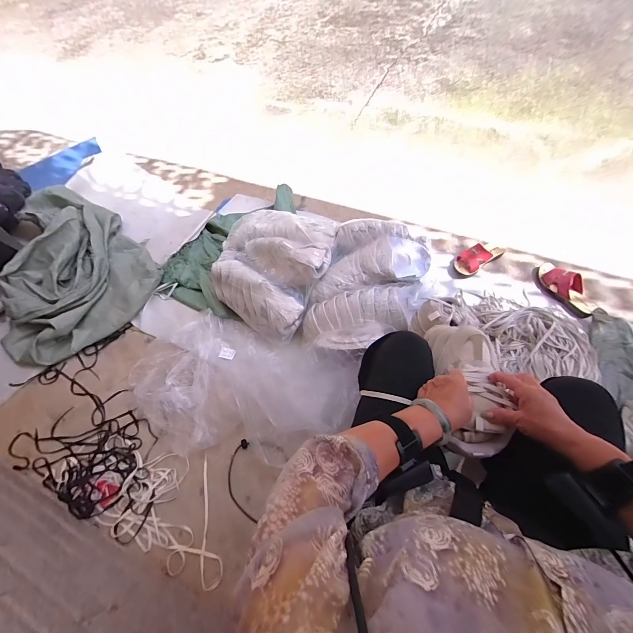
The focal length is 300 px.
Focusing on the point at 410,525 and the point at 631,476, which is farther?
the point at 631,476

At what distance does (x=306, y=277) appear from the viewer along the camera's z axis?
40.00 inches

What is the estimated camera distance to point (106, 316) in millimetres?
1115

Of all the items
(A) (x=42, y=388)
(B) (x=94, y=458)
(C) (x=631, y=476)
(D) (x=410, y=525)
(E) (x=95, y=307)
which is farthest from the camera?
(E) (x=95, y=307)

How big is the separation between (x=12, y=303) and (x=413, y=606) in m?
1.449

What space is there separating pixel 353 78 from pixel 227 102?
898mm

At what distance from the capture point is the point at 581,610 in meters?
0.208

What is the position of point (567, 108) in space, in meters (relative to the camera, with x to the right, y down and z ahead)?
(1.526, -1.262, 1.847)

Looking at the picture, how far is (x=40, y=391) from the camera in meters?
1.034

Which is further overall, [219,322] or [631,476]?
[219,322]

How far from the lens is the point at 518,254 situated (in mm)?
1230

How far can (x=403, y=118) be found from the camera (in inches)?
72.16

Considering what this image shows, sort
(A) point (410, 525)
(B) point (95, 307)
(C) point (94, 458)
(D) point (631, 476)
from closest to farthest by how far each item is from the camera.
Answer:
1. (A) point (410, 525)
2. (D) point (631, 476)
3. (C) point (94, 458)
4. (B) point (95, 307)

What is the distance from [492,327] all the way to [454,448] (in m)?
0.699

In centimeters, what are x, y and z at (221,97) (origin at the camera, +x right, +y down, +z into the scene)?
(-65.3, -150.6, 208.9)

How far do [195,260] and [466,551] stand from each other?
1.244 m

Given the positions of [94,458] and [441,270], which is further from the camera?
[441,270]

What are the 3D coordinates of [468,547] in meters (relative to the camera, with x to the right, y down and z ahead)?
(0.126, 0.192, 0.252)

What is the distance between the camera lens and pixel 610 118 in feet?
6.172

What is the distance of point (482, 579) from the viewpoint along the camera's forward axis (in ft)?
0.728

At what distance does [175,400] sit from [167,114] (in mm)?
1972

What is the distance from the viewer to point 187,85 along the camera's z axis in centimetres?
218.5

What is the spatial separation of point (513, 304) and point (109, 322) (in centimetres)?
147.8
